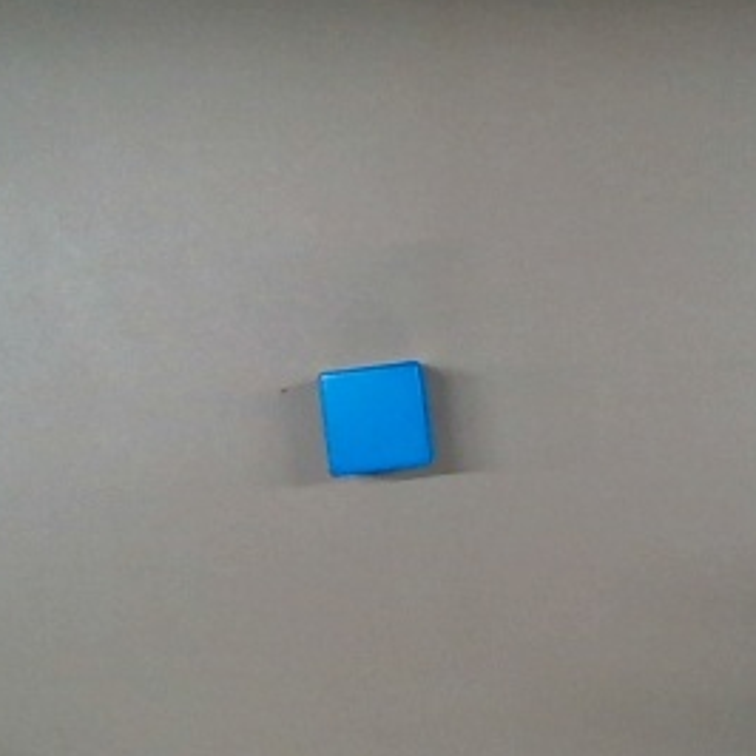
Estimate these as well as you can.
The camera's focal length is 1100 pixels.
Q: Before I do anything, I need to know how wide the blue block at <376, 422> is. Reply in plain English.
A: The blue block at <376, 422> is approximately 52 mm in width.
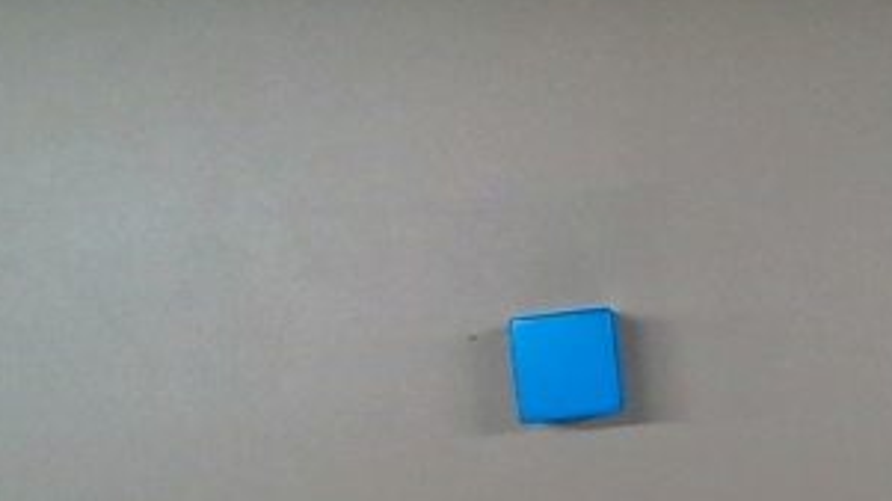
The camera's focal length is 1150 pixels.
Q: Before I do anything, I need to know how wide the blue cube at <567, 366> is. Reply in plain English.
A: The blue cube at <567, 366> is approximately 50 mm in width.
